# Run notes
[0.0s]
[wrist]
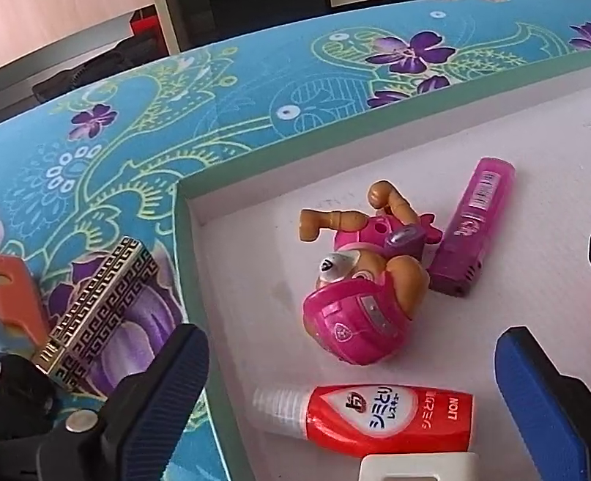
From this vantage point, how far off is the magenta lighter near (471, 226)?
Its depth is about 18.1 centimeters.
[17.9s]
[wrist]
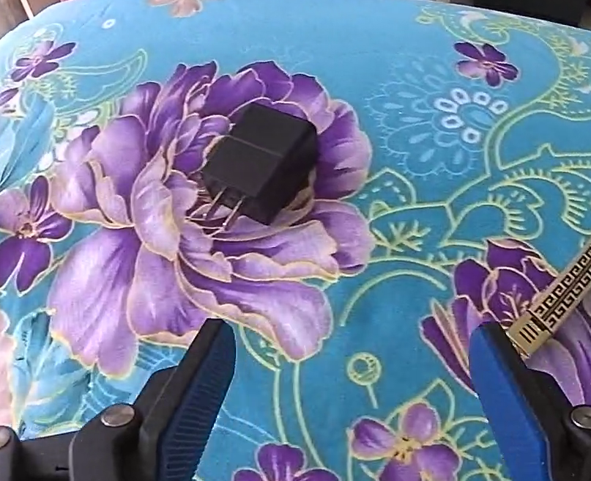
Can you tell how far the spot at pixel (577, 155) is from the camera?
It's about 21.9 centimeters away.
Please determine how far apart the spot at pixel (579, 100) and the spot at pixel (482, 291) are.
Straight line: 15.7 centimeters.
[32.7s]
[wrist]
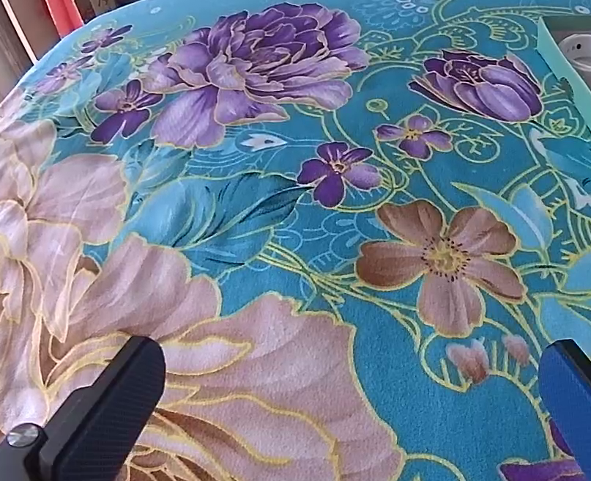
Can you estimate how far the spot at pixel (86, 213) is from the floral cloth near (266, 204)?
Best guess: 12.3 centimeters.
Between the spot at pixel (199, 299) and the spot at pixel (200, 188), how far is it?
Looks like 7.7 centimeters.
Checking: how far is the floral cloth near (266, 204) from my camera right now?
Roughly 23.9 centimeters.
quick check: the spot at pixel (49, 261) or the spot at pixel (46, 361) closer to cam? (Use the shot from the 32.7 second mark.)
The spot at pixel (46, 361) sits closer.
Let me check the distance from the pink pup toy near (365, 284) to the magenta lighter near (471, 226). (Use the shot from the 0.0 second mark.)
I'd say 7.0 centimeters.
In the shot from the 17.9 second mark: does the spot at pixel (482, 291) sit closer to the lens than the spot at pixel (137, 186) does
Yes
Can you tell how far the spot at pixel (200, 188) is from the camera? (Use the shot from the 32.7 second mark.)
Maybe 26.0 centimeters.
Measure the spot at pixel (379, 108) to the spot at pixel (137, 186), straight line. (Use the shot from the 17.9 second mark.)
I get 14.7 centimeters.
